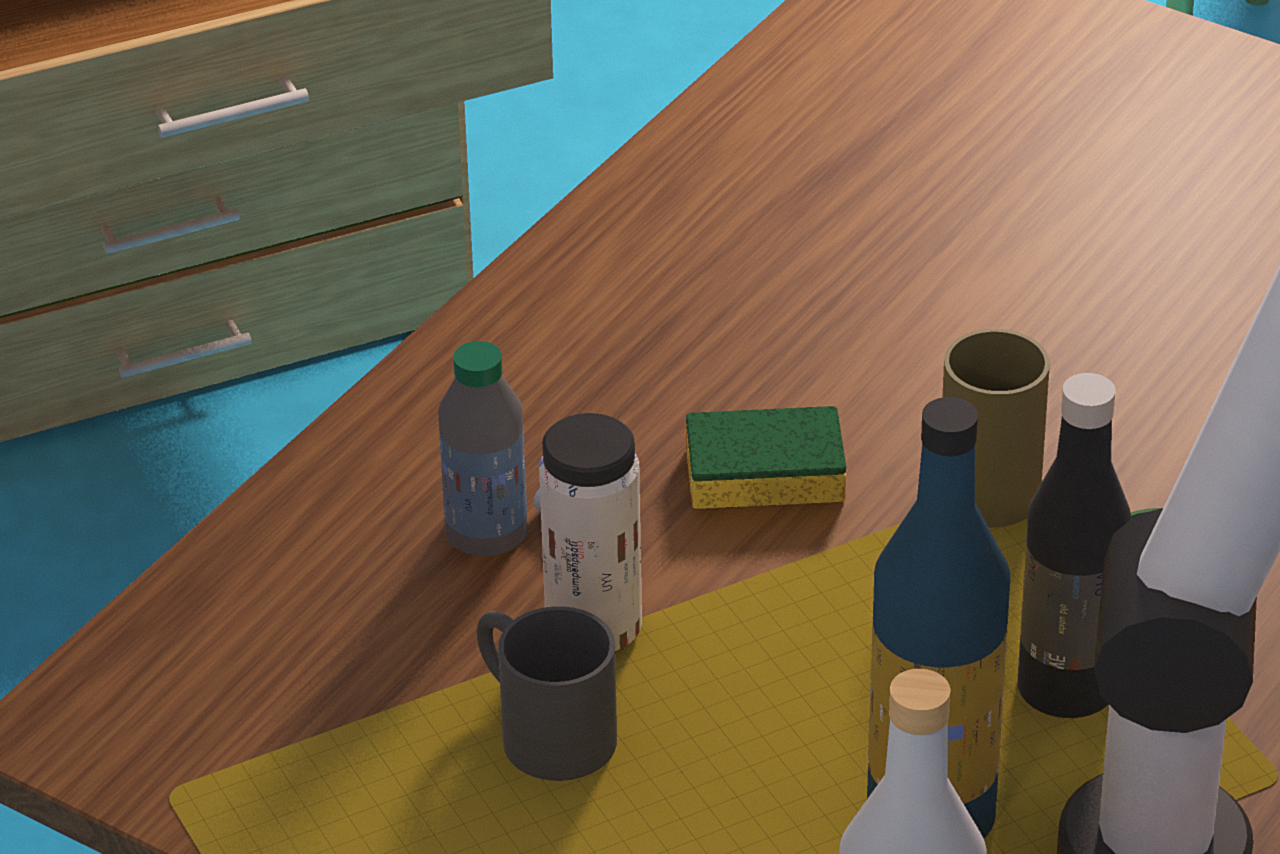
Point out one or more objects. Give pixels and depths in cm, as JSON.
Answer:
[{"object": "mug", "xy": [1005, 416], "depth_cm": 243.6}, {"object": "bottle", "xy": [945, 610], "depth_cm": 215.0}]

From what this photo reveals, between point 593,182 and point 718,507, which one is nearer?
point 718,507

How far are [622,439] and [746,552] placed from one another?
0.185 meters

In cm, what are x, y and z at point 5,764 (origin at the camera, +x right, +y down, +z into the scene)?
(-38.0, 20.2, 234.0)

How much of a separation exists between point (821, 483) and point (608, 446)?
0.226 meters

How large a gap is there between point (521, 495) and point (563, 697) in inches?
8.78

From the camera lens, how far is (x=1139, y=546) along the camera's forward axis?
2128 mm

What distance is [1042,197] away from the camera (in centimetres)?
277.0

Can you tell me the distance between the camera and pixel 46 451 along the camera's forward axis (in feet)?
12.418

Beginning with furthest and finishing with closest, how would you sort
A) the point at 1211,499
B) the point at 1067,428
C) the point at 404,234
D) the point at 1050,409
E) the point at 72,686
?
the point at 404,234, the point at 1050,409, the point at 72,686, the point at 1067,428, the point at 1211,499

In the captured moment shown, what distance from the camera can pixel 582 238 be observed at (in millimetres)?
2740

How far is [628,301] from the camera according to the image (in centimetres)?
268.3

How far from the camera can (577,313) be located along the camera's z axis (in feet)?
8.771

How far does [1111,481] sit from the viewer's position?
7.431 ft

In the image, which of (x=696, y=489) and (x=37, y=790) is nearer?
(x=37, y=790)

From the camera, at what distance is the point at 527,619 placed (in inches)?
91.37

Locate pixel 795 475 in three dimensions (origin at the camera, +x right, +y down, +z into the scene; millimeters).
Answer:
(99, 31, 2497)

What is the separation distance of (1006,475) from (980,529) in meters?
0.323
